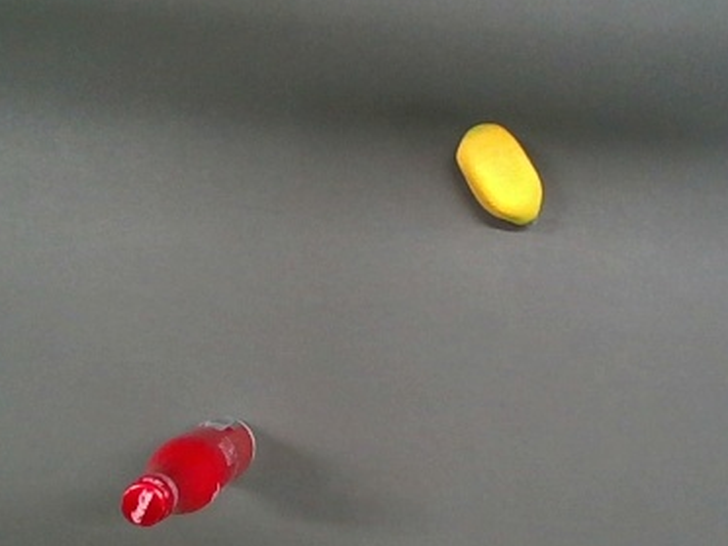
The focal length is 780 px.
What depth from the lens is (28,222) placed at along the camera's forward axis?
2.155ft

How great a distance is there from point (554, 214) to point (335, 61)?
0.710 ft

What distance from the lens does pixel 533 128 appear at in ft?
2.074

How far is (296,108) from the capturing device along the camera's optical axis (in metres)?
0.640

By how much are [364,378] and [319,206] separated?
14.6 centimetres

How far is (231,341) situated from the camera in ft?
2.114

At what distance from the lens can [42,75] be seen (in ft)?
2.151

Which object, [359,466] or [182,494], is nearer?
[182,494]

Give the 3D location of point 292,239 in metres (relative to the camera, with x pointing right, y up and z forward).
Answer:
(-0.058, 0.027, 0.640)

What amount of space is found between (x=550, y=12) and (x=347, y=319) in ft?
0.977

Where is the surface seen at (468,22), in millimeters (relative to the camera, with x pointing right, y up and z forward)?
(85, 202, 634)

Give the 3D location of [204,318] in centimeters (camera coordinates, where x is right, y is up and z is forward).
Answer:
(-13.1, -3.7, 64.5)

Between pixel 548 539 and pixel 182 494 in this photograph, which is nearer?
pixel 182 494

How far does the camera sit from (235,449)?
603 mm

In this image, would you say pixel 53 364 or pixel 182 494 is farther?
pixel 53 364

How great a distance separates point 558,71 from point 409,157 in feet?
0.456

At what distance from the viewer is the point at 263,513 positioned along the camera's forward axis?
644 millimetres

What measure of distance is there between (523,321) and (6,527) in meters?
0.465

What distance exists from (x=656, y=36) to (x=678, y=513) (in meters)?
0.390

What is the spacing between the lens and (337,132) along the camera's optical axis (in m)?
0.638

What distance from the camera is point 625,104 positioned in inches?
24.64
